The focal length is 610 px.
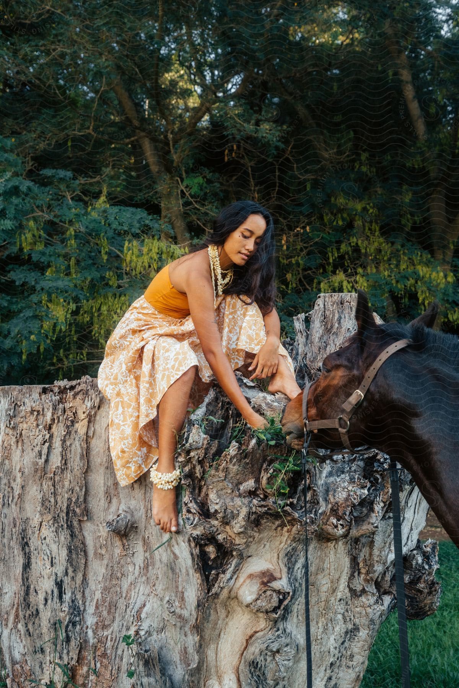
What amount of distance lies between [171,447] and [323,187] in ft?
13.2

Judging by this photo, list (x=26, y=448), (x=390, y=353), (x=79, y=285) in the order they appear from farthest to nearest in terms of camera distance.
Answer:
(x=79, y=285), (x=26, y=448), (x=390, y=353)

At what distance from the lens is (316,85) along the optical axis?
607cm

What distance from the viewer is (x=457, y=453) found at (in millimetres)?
1791

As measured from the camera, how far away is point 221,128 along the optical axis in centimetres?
589

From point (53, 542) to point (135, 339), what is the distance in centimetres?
101

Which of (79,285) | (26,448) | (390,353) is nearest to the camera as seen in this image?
(390,353)

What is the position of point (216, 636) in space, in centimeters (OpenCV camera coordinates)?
(-5, 108, 224)

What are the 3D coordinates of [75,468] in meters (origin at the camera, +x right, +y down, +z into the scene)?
(-0.69, 0.55, 2.69)

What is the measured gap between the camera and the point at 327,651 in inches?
92.4

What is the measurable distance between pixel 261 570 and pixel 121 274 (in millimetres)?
3752

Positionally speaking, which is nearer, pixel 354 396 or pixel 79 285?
pixel 354 396

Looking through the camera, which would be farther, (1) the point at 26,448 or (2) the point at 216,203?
(2) the point at 216,203

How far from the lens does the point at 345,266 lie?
5301 millimetres

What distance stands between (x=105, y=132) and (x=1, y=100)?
996 mm

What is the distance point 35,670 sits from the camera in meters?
2.73

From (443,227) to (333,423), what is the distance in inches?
165

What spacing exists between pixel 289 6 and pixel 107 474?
5.17 meters

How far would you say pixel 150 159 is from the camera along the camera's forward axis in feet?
19.3

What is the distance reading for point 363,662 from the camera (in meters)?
2.38

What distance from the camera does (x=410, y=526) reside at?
2600mm

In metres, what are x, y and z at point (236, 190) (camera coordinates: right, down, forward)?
(0.07, -1.54, 6.09)

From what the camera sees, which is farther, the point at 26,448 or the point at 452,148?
the point at 452,148
